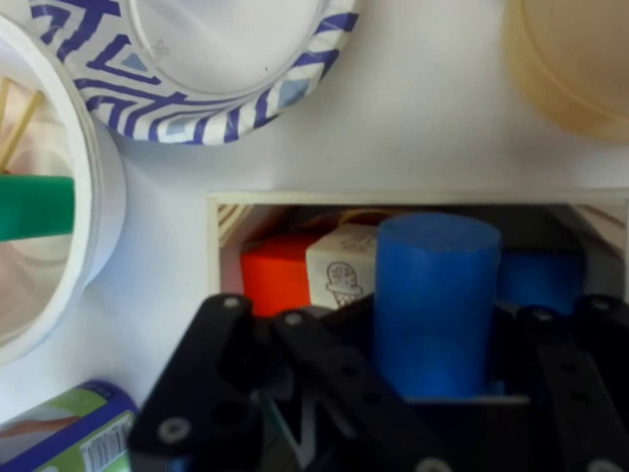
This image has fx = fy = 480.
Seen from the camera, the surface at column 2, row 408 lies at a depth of two hundred seventy-seven millimetres.
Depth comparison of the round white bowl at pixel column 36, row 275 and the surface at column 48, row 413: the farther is the round white bowl at pixel column 36, row 275.
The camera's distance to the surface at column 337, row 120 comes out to two hundred twelve millimetres.
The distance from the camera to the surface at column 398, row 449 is seventy-four millimetres.
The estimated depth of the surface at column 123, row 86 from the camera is two hundred twelve millimetres.
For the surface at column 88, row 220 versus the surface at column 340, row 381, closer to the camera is the surface at column 340, row 381.
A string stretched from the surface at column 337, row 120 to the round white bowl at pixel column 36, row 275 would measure one hundred seventy-seven millimetres.
